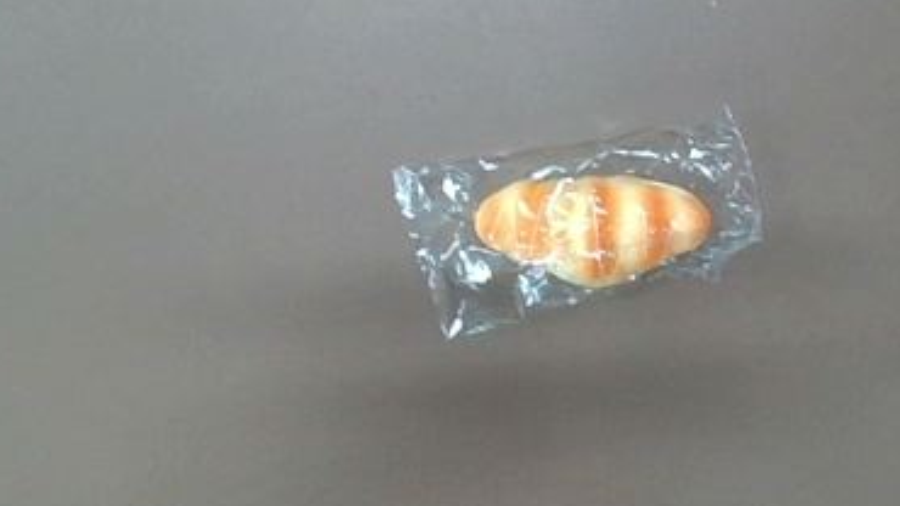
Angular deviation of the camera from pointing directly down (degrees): 12°
